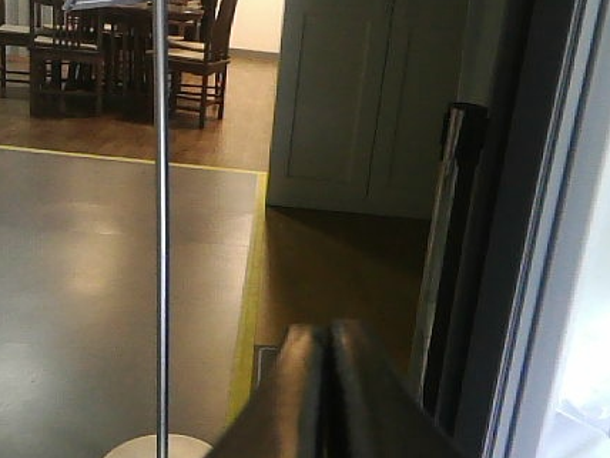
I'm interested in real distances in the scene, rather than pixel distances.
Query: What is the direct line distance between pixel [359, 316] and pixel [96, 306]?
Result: 2.9 ft
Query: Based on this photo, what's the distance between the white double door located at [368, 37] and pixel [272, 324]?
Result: 5.2 ft
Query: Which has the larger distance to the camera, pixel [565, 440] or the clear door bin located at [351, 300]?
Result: I don't see any clear door bin in this image.
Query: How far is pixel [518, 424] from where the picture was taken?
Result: 2.2 ft
